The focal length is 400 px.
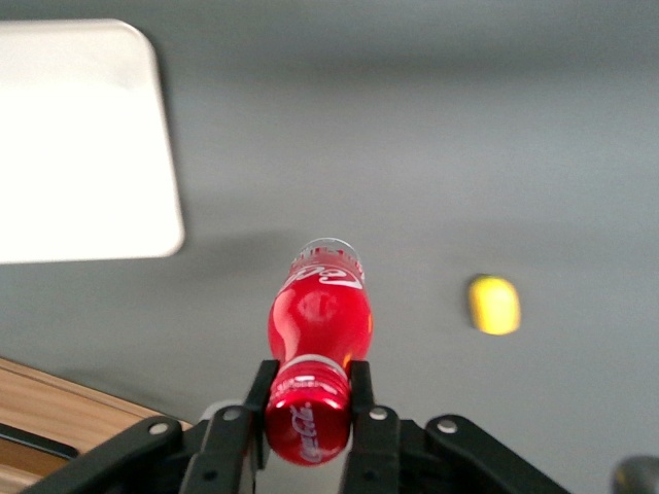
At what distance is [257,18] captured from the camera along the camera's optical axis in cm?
42.8

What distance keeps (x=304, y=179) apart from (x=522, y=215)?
0.917ft

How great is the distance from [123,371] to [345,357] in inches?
20.65

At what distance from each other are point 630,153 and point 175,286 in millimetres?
597

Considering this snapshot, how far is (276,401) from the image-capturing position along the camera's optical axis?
0.383ft

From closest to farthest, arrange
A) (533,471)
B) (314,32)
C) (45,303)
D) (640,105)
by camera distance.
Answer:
(533,471), (314,32), (640,105), (45,303)

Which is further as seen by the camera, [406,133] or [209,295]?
[209,295]

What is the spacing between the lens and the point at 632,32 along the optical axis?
0.441m

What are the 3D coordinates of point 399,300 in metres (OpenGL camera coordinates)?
(0.087, -0.071, -0.533)

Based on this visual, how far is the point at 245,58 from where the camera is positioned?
0.439 m

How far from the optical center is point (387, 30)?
435 millimetres

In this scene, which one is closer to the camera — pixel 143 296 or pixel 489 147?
pixel 489 147

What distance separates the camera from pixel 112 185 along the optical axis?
1.563 ft

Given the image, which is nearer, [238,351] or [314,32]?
[314,32]

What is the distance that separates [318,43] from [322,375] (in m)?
0.413

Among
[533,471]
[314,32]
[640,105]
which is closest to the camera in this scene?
[533,471]

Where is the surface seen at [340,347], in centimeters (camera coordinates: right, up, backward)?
(0.2, -3.8, -15.2)

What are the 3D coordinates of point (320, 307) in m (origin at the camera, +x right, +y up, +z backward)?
(-0.006, -0.025, -0.168)

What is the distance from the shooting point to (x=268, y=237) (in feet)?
1.648

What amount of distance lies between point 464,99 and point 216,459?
0.467 meters

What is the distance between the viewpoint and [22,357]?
547mm

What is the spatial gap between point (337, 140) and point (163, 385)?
1.379 feet

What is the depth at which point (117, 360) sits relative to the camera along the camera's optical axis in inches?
21.72
